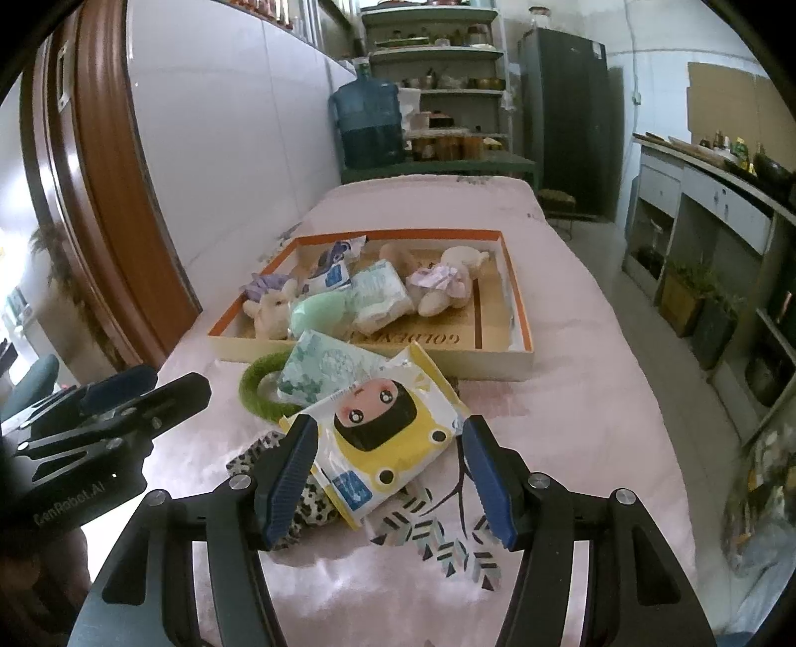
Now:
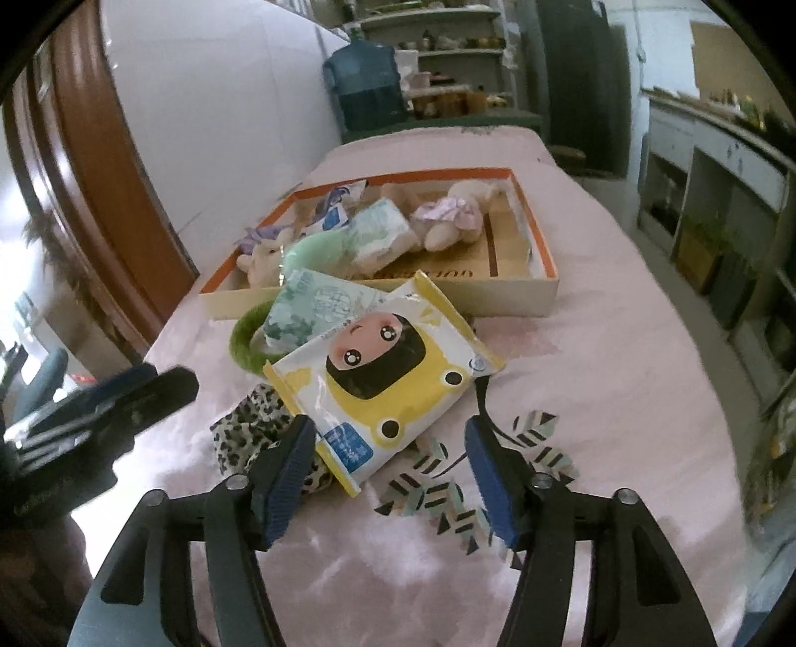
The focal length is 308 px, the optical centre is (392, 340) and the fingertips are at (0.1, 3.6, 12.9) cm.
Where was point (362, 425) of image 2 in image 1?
[363, 473]
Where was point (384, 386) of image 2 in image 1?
[382, 441]
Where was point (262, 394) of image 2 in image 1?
[274, 441]
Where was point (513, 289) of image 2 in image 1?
[493, 359]
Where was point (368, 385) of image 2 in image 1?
[369, 439]
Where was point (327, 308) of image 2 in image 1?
[332, 369]
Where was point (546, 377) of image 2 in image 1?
[518, 435]
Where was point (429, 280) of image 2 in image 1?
[421, 349]
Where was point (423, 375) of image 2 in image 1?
[414, 432]
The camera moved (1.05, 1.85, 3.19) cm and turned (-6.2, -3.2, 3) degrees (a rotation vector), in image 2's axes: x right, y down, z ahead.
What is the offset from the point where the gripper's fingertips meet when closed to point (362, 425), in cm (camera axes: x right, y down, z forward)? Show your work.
Match in image 1: (363, 473)
Lens distortion: small
With the camera's turn undone = (363, 473) rotated by (6.2, 3.2, -3) degrees = (387, 436)
Parallax in x = 387 - 362 = 25 px
Pixels from centre = 387 - 392 = -5 px
Depth = (focal length * move right - pixels from centre * move ahead) / parallax = (308 * 1.05 - (-5) * 3.19) / 25 = (323.4 - (-15.95)) / 25 = 339.35 / 25 = 13.6 cm
Right of the camera ~ -1.4 cm
Down from the camera ~ 3.9 cm
From the fingertips = (right, down, depth) - fingertips = (-1.4, 3.9, 13.6) - (0.1, 3.6, 12.9) = (-1.5, 0.3, 0.7) cm
Between the fingers? maybe
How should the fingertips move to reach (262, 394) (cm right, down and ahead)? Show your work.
Match in image 1: (274, 441)
Lens distortion: small
With the camera's turn undone = (274, 441) rotated by (6.2, 3.2, -3) degrees = (301, 409)
Parallax in x = 301 - 262 = 39 px
Pixels from centre = 301 - 392 = -91 px
Depth = (focal length * move right - pixels from centre * move ahead) / parallax = (308 * 1.05 - (-91) * 3.19) / 39 = (323.4 - (-290.29)) / 39 = 613.69 / 39 = 15.7 cm
Right of the camera ~ -7.2 cm
Down from the camera ~ 3.0 cm
From the fingertips = (right, down, depth) - fingertips = (-7.2, 3.0, 15.7) - (0.1, 3.6, 12.9) = (-7.3, -0.6, 2.8) cm
Between the fingers? no
